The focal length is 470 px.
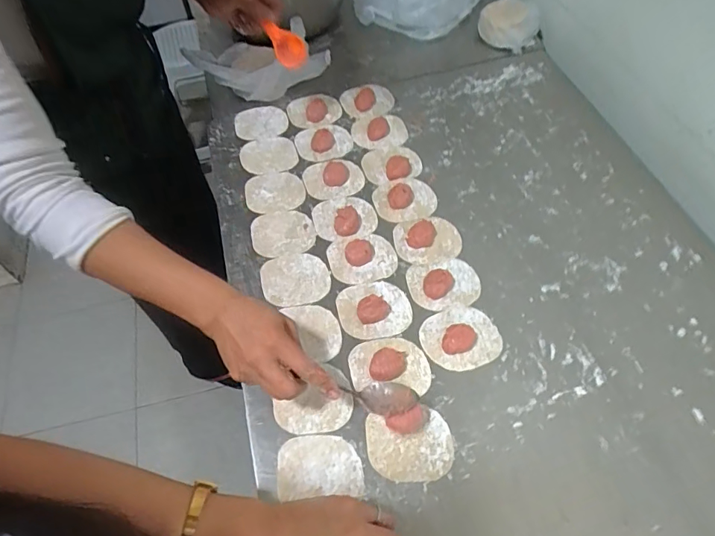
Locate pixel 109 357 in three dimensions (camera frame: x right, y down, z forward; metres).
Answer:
(-0.783, 0.283, 1.426)

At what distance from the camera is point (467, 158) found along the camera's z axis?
0.730 metres

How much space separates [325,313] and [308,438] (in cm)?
15.1

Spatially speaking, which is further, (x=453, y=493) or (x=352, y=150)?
(x=352, y=150)

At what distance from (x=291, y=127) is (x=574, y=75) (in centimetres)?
47.9

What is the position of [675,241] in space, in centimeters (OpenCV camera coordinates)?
(40.0, -3.1, 62.5)

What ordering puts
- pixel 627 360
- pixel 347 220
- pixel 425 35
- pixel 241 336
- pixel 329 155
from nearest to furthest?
1. pixel 241 336
2. pixel 627 360
3. pixel 347 220
4. pixel 329 155
5. pixel 425 35

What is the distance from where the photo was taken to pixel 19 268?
1508 millimetres

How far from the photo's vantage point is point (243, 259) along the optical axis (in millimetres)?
629

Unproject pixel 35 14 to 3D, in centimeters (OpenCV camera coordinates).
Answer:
(-36.3, -28.5, 52.6)

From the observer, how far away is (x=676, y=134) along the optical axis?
2.241 ft

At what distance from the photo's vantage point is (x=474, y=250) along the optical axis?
0.628m

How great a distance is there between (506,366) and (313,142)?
0.433m

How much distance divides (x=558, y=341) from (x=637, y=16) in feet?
1.657

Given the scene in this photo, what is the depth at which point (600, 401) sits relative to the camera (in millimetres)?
508

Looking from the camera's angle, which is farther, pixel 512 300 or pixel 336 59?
pixel 336 59

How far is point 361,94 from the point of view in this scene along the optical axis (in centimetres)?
78.9

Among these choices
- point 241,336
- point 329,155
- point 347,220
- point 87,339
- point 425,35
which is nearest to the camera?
point 241,336

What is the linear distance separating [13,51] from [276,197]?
1.130 ft

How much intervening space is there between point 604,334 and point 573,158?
287 mm

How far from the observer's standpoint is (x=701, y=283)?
588mm

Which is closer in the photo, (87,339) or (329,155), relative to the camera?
(329,155)

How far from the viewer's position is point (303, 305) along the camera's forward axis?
0.581 metres
